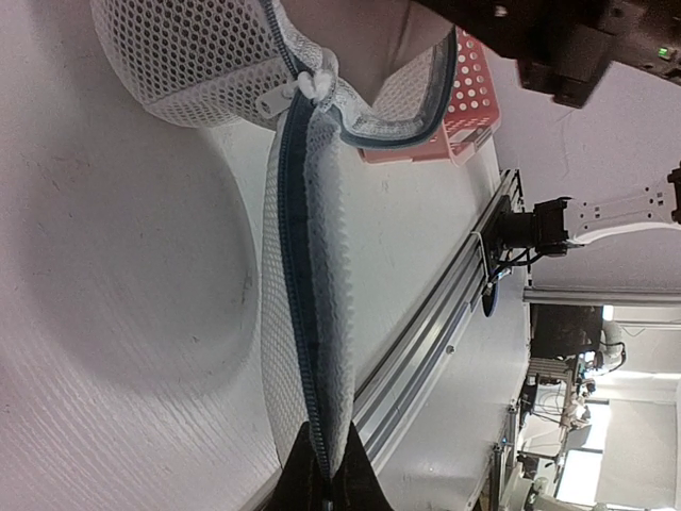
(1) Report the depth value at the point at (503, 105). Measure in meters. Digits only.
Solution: 0.644
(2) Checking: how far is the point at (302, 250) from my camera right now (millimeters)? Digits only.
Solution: 72
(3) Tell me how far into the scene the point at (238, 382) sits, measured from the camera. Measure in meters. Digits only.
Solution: 0.210
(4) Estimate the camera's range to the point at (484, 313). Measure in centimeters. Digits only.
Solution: 55.6
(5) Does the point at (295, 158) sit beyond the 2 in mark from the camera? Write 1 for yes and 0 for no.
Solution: 1
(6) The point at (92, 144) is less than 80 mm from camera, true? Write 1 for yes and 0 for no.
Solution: 0
